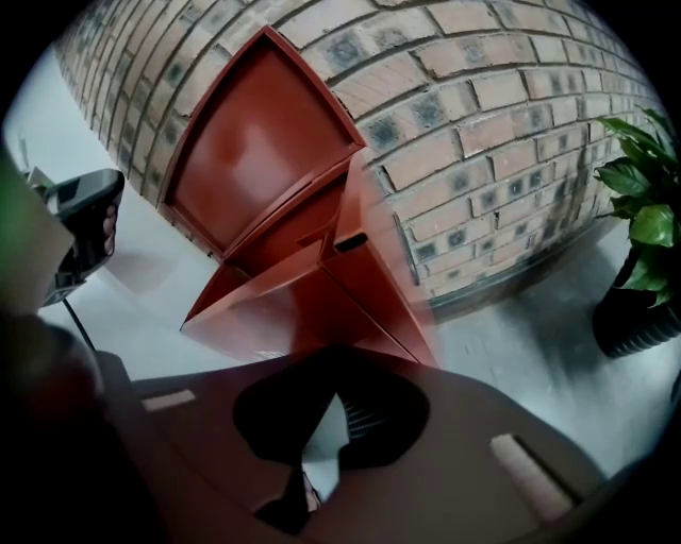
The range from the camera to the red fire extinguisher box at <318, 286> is 5.9 cm.
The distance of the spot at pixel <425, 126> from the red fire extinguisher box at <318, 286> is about 26.5 cm.
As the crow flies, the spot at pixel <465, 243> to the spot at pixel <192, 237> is 64.6 cm.
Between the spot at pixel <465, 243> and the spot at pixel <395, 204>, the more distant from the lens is the spot at pixel <465, 243>.
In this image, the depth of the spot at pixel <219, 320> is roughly 11.3 cm.
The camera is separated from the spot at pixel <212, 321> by 11.9 cm.
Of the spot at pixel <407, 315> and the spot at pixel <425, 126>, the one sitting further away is the spot at pixel <425, 126>.
